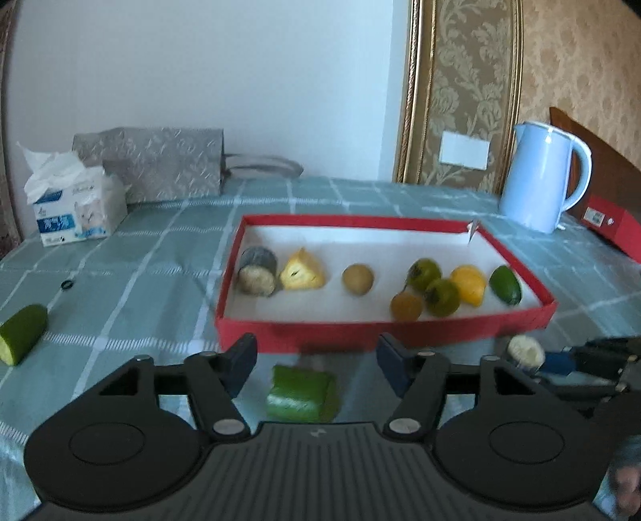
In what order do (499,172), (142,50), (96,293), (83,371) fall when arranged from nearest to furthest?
(83,371)
(96,293)
(142,50)
(499,172)

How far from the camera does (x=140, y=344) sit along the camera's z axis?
0.656ft

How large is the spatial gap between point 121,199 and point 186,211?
11.2 cm

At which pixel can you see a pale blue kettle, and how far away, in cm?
(540, 177), 49.0 cm

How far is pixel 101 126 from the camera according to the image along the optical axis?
0.608 meters

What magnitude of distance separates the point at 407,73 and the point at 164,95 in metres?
0.626

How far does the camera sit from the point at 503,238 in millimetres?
456

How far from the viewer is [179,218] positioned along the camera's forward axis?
40.8 cm

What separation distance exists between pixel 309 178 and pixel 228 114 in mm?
303

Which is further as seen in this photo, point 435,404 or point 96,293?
point 96,293

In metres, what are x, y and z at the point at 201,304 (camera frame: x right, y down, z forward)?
(-0.104, 0.033, 0.251)

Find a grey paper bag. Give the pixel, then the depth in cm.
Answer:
[161,160], 43.3 cm

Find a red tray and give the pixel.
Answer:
(381, 328)

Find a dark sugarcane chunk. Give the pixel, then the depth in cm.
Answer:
[257, 271], 25.2 cm

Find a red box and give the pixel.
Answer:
[612, 225]

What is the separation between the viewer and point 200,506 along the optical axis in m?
0.035

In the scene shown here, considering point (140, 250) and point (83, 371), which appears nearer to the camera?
point (83, 371)

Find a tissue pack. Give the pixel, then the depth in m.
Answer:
(74, 208), 0.303 m

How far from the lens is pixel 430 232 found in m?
0.385

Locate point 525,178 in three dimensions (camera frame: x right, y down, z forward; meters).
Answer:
(0.446, -0.192, 0.514)

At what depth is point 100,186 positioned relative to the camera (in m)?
0.314

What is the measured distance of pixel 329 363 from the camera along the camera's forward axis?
0.208m

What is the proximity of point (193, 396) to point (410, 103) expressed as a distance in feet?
2.534
